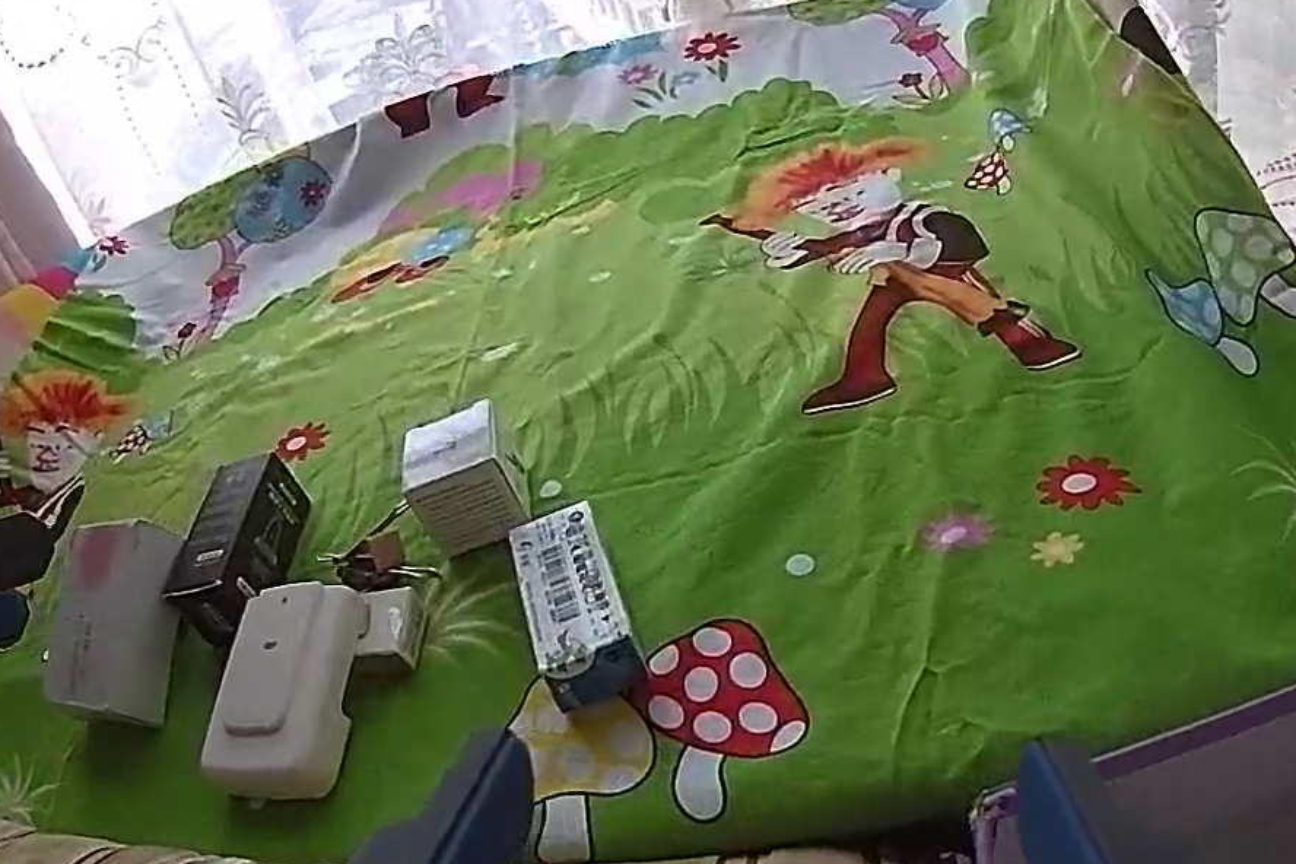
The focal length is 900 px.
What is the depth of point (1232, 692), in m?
0.246
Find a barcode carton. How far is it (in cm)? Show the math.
Position in the image: (571, 600)
Opposite edges: (528, 623), (620, 593)
Size in the image = √((620 - 528)² + (623 - 593)²) = 97 px
Actual size ≈ 3.3 cm
Depth = focal length · actual size / size in the image = 900 · 3.3 / 97 = 30.6 cm
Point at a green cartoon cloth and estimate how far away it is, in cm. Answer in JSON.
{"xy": [961, 415], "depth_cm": 35.7}
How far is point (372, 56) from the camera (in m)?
0.667
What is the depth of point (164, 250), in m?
0.667
